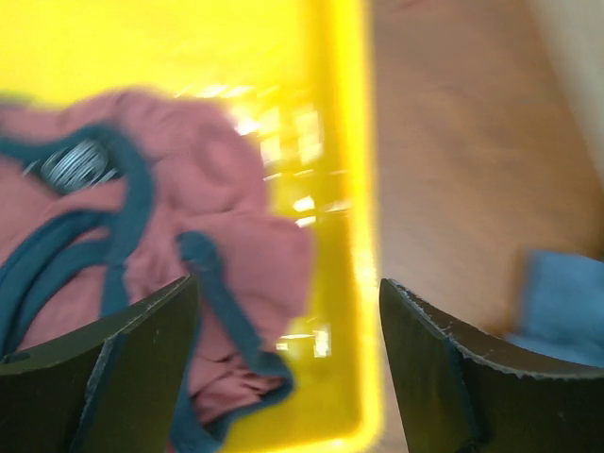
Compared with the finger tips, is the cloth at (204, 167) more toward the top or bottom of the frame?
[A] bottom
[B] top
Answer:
B
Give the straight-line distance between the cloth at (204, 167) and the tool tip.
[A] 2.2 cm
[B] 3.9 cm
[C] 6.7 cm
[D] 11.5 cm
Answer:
D
